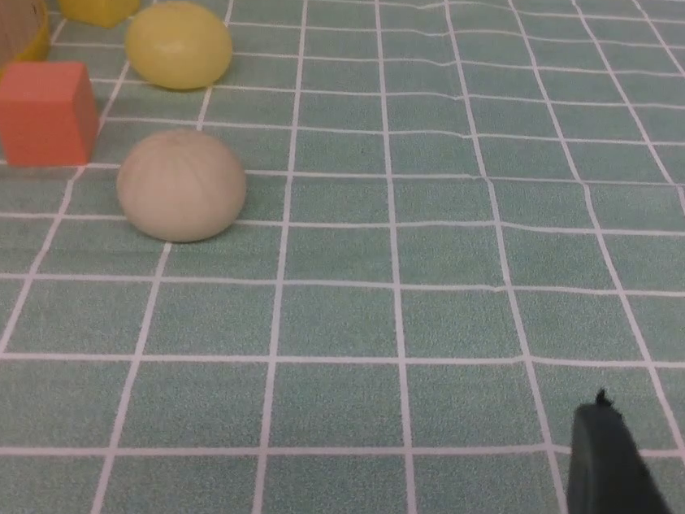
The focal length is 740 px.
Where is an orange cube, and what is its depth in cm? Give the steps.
Location: (43, 113)
Opposite edges: (44, 62), (44, 166)
Apparent span = 166 - 62 = 104 px
Physical span ~ 4.8 cm
Distance from the camera = focal length * physical span / apparent span = 740 * 4.8 / 104 = 34.2 cm
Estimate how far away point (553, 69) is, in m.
0.454
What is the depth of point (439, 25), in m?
0.490
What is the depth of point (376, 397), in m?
0.261
